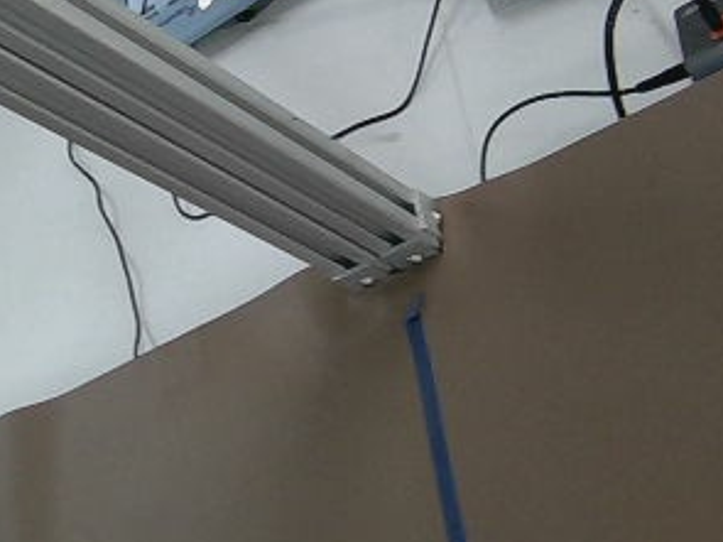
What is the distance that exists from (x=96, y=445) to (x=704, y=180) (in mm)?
427

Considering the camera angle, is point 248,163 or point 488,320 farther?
point 488,320

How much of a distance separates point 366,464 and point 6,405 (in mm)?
510

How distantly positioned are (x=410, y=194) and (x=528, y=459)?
15.1 centimetres

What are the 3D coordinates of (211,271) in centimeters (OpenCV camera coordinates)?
(-11.9, 0.0, 90.1)

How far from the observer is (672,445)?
1.719ft

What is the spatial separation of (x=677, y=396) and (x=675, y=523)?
56mm

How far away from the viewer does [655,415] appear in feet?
1.75

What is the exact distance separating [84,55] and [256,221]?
151 mm

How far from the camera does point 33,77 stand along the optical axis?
44.7 cm

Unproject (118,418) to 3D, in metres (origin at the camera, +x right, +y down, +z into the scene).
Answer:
(-0.162, 0.099, 0.752)

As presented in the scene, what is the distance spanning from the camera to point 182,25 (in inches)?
38.53

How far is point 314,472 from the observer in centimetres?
63.9

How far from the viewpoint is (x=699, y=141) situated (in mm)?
562

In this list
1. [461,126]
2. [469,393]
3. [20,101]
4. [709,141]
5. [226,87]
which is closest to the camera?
[20,101]

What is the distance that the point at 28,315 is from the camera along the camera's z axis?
3.394 ft

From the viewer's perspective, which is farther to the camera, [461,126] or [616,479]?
[461,126]

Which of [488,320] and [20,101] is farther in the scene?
[488,320]

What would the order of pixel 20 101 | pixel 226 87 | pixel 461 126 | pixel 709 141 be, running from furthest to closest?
pixel 461 126 → pixel 709 141 → pixel 226 87 → pixel 20 101

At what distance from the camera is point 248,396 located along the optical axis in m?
0.69

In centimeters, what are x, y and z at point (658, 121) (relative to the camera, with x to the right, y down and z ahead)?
(14.6, -7.5, 57.8)

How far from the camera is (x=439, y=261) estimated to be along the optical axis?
0.63 m

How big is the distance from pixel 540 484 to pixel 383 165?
33.0 cm
